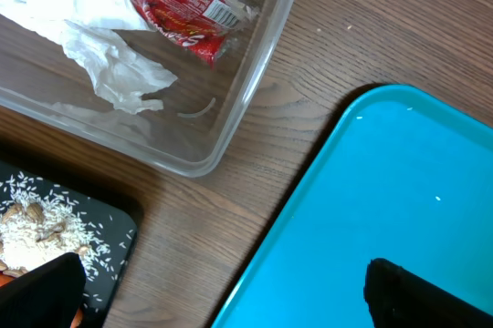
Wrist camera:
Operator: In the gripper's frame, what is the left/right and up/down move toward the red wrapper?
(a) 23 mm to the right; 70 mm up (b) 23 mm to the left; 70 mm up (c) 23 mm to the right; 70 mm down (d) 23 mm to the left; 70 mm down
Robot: (b) 23 mm to the left; 70 mm up
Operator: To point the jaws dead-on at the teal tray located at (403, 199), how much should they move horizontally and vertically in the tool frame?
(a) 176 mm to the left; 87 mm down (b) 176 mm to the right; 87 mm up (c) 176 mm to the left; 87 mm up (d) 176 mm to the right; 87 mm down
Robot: (d) 176 mm to the right; 87 mm down
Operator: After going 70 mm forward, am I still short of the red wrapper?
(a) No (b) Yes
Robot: (b) Yes
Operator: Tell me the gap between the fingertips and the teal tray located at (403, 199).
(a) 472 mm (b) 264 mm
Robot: (b) 264 mm
